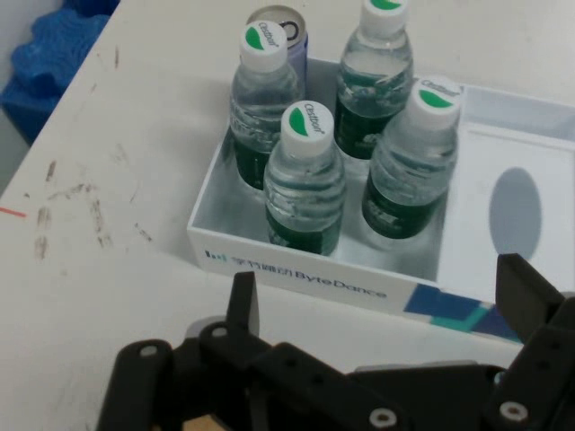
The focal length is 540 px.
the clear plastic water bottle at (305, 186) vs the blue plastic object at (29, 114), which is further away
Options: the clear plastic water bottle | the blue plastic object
the blue plastic object
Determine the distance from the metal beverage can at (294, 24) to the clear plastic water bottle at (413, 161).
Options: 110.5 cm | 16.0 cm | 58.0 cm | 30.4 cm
16.0 cm
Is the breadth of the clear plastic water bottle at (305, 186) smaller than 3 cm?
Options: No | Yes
No
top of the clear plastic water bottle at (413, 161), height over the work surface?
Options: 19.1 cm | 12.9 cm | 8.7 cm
19.1 cm
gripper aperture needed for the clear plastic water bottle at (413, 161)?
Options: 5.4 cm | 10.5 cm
5.4 cm
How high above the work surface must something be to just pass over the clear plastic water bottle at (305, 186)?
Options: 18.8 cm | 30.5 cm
18.8 cm
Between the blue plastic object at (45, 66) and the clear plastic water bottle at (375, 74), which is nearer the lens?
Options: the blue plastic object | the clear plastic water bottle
the clear plastic water bottle
